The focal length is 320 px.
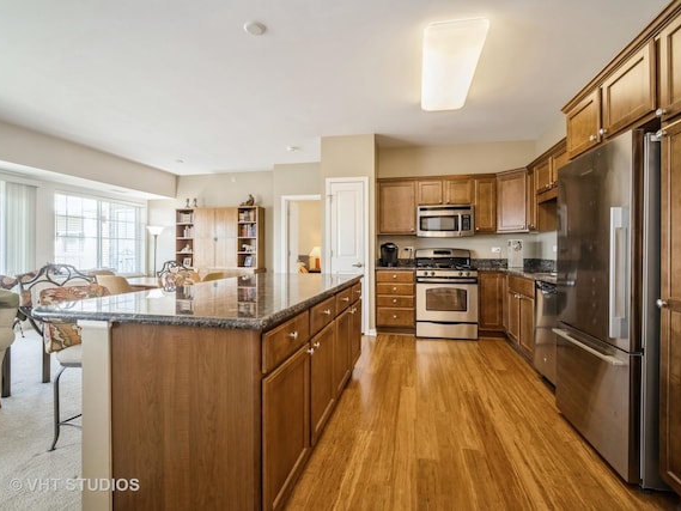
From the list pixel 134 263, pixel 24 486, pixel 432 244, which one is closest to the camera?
pixel 24 486

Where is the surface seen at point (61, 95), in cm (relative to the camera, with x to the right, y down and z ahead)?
(-283, -163, 341)

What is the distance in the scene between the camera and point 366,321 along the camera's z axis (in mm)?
4360

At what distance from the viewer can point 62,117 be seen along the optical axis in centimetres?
401

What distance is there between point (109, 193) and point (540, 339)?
742 cm

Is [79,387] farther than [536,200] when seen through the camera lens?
No

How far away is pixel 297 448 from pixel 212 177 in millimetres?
6457

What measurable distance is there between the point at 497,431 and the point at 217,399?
1.74 meters

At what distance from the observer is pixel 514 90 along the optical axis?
3.12 m

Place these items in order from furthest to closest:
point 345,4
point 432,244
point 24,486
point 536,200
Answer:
point 432,244, point 536,200, point 345,4, point 24,486

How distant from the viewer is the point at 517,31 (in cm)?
227

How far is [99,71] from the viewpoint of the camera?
2.93 m

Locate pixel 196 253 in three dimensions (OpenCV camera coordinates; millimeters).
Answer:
(-2885, -45, 6665)

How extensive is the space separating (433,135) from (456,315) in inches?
95.4

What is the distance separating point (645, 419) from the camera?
1.47 meters

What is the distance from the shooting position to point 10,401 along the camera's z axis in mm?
2491

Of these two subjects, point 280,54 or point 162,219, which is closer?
point 280,54

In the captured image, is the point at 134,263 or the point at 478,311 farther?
the point at 134,263

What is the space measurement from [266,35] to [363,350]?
10.2 ft

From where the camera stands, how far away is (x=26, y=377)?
2.99m

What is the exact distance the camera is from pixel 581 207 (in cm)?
189

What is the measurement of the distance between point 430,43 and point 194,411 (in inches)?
103

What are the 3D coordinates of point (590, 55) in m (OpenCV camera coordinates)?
(2.02, -1.61, 2.55)
